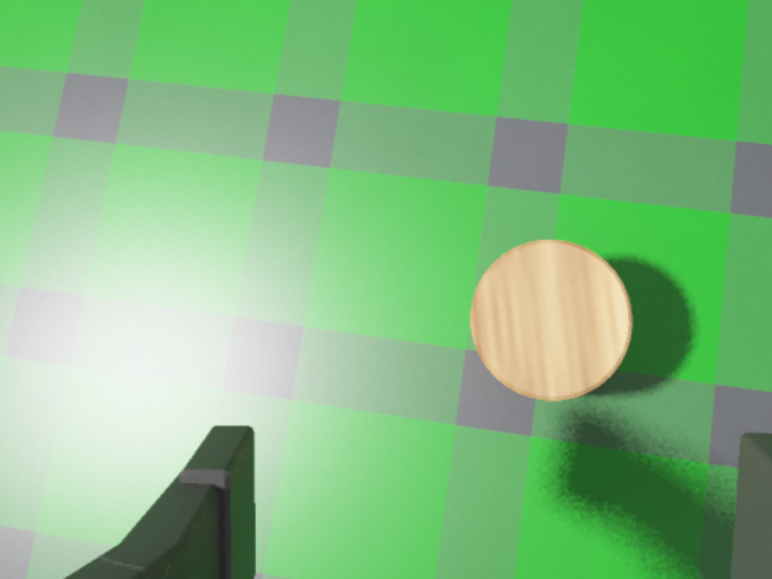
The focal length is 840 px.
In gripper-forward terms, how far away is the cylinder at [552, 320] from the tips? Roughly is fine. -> around 6 cm
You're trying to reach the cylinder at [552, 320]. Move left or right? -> right
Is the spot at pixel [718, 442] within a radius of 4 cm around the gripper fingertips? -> no
